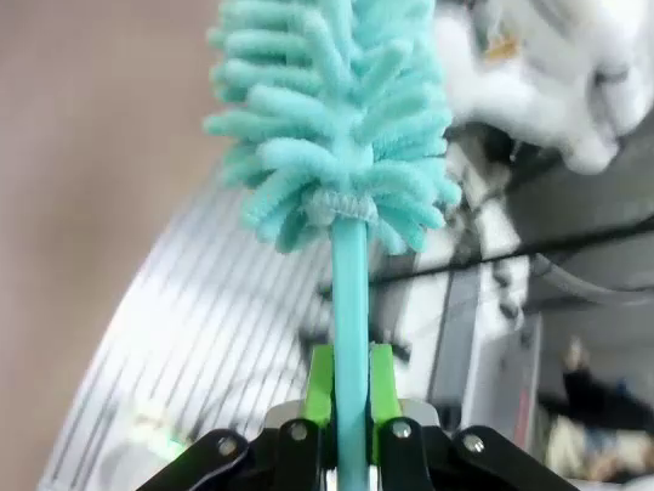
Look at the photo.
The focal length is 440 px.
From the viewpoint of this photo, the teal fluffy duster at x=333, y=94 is 116 millimetres away.
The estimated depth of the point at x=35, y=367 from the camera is 382 millimetres.
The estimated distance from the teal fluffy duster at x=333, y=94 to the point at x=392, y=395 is 87 millimetres.
